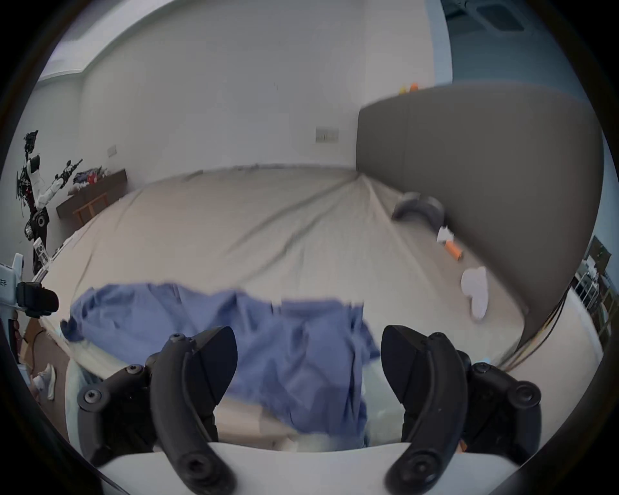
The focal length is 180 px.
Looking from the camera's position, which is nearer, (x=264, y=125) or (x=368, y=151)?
(x=368, y=151)

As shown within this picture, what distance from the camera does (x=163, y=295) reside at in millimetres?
261

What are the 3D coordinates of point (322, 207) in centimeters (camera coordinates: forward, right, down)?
(61.1, 4.5, -13.9)

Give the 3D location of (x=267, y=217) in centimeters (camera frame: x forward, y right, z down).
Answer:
(53.5, -12.5, -9.1)

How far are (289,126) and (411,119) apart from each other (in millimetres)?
934

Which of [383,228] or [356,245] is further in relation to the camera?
[383,228]

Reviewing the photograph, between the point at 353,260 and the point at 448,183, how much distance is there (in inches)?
16.70

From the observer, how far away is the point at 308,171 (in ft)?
3.739

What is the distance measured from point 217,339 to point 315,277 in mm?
257

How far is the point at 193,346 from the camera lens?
64 mm

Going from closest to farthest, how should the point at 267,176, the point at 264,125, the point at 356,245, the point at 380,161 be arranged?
the point at 356,245, the point at 380,161, the point at 267,176, the point at 264,125

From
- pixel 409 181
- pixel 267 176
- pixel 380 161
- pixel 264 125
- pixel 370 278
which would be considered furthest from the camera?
pixel 264 125

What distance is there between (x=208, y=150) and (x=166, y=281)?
135.2cm

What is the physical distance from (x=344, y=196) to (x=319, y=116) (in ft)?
2.959

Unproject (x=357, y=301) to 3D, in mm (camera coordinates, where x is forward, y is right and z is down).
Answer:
(287, 78, 88)

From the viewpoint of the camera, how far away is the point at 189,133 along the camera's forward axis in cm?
108.9

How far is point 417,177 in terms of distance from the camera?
0.609 metres

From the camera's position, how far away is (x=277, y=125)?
1.170 metres

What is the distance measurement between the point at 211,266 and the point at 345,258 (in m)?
0.281

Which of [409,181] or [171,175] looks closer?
[409,181]

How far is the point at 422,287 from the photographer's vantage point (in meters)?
0.308

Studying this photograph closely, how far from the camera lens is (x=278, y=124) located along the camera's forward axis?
1166 millimetres

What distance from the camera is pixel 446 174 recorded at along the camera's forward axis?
17.67 inches
